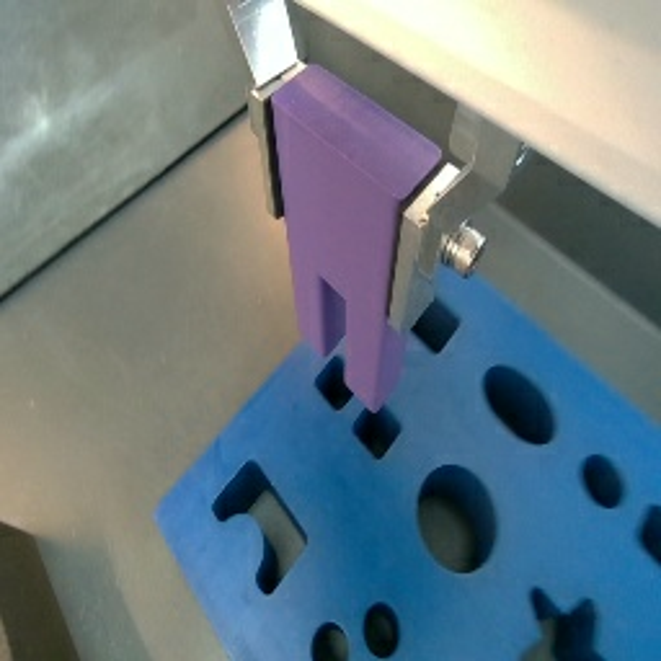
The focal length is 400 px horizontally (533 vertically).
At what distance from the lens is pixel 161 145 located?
0.413 meters

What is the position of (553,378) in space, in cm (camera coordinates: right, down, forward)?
(14.2, 2.2, 24.6)

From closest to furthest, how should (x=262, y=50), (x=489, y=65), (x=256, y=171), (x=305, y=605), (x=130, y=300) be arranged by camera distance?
(x=489, y=65) → (x=262, y=50) → (x=305, y=605) → (x=130, y=300) → (x=256, y=171)

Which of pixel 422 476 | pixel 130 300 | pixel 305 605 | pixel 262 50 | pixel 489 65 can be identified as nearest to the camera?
pixel 489 65

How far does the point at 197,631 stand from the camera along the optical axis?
0.811 ft

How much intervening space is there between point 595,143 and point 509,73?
0.017m

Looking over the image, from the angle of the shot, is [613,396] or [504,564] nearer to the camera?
[504,564]

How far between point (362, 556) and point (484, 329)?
5.26 inches

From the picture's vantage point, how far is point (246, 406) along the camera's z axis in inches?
9.90

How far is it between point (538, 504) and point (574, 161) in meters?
0.191

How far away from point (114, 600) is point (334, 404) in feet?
0.565

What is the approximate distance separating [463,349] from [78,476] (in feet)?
0.917

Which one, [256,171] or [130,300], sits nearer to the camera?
[130,300]

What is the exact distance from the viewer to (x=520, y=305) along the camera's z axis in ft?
1.078

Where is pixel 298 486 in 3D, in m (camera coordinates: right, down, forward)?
(-0.014, 0.067, 0.229)

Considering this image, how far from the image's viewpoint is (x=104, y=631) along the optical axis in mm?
250

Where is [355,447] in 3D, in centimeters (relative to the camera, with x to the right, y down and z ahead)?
(1.9, 5.2, 23.7)

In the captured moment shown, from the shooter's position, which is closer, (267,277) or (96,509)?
(96,509)

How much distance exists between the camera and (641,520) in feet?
0.692

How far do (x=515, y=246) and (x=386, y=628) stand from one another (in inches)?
10.14

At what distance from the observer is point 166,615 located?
251mm

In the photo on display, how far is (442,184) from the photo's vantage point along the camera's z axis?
10.5 cm

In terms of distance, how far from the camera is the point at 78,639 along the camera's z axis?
0.249m
